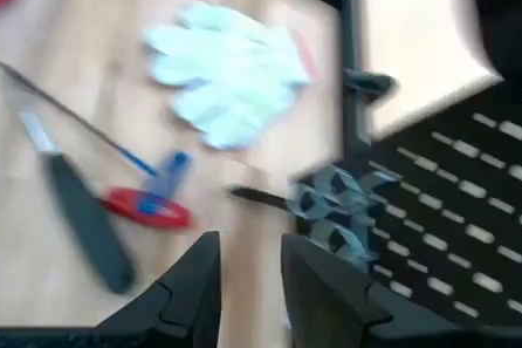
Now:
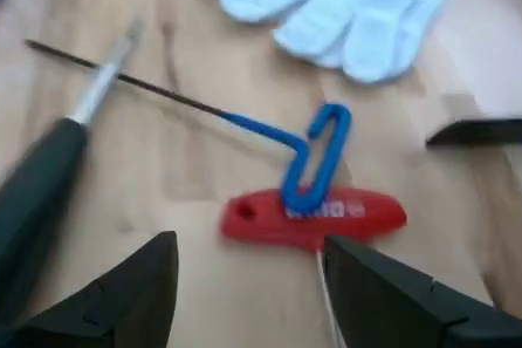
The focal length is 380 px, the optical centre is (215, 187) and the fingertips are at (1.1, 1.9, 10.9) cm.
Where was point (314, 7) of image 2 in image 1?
[205, 91]
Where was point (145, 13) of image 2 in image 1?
[103, 50]
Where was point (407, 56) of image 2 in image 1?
[247, 139]
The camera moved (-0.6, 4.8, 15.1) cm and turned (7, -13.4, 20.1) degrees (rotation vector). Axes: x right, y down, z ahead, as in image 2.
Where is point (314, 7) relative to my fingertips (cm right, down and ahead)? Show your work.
Match in image 1: (205, 91)
Lens distortion: small
With the camera's turn undone = (205, 91) rotated by (-7, 13.4, -20.1) degrees = (268, 131)
Parallax in y = 131 − 7 = 124 px
Pixels from centre = 131 − 187 = -56 px
Depth = (focal length × move down − pixels from centre × move ahead) / parallax = (380 × 4.8 − (-56) × 15.1) / 124 = (1824 − (-845.6)) / 124 = 2669.6 / 124 = 21.5 cm
Right of the camera = (x − centre x) × depth / focal length = (314 − 215) × 21.5 / 380 = 5.6 cm
Down from the camera = (y − centre y) × depth / focal length = (7 − 187) × 21.5 / 380 = -10.2 cm
Offset = (right, down, depth) − fingertips = (5.6, -10.2, 21.5) − (1.1, 1.9, 10.9) = (4.5, -12.1, 10.6) cm
Is that point where the fingertips would close? no
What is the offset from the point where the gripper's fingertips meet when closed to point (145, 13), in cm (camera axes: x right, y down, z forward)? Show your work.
Match in image 1: (103, 50)
Lens distortion: small
With the camera's turn undone = (103, 50) rotated by (-7, 13.4, -20.1) degrees = (166, 133)
Parallax in y = 133 − 13 = 120 px
Pixels from centre = 133 − 187 = -54 px
Depth = (focal length × move down − pixels from centre × move ahead) / parallax = (380 × 4.8 − (-54) × 15.1) / 120 = (1824 − (-815.4)) / 120 = 2639.4 / 120 = 22.0 cm
Right of the camera = (x − centre x) × depth / focal length = (145 − 215) × 22.0 / 380 = -4.1 cm
Down from the camera = (y − centre y) × depth / focal length = (13 − 187) × 22.0 / 380 = -10.1 cm
Offset = (right, down, depth) − fingertips = (-4.1, -10.1, 22.0) − (1.1, 1.9, 10.9) = (-5.2, -12.0, 11.1) cm
Is that point where the fingertips would close? no
